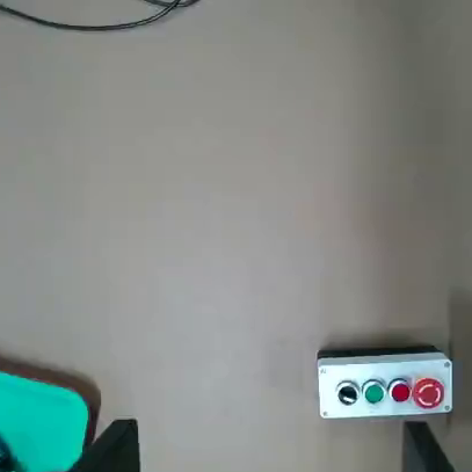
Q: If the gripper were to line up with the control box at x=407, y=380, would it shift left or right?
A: right
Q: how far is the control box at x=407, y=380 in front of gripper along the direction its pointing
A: 40.3 cm
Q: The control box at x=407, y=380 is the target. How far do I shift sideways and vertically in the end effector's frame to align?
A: 14.1 cm right / 12.6 cm down
